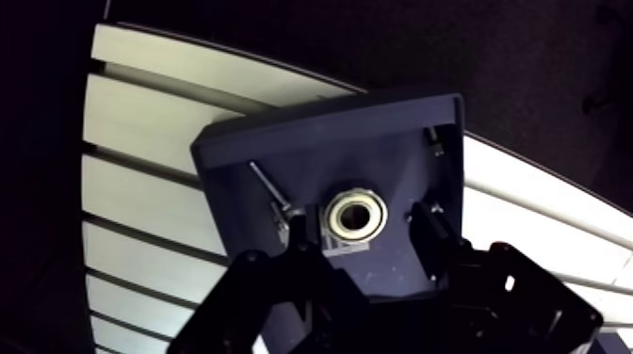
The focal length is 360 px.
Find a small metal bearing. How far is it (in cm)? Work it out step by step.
Location: (354, 216)
Opposite edges: (337, 238), (374, 193)
Size in the image = √((374 − 337)² + (238 − 193)²) = 58 px
Actual size ≈ 3.2 cm
Distance from the camera = focal length × actual size / size in the image = 360 × 3.2 / 58 = 19.9 cm
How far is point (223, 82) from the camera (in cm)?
17.6
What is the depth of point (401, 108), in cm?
15.2
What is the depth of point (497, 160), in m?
0.198
